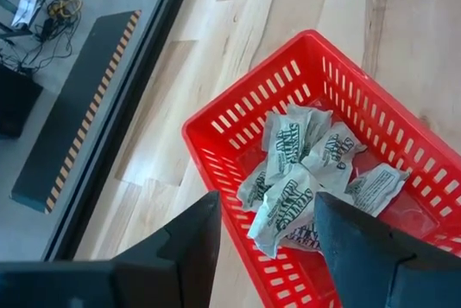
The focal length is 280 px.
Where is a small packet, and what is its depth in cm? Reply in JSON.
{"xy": [253, 188], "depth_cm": 18.8}
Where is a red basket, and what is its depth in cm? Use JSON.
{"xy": [451, 208], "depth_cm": 14.4}
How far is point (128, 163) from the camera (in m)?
0.288
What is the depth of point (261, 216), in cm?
13.8
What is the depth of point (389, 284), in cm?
6.1
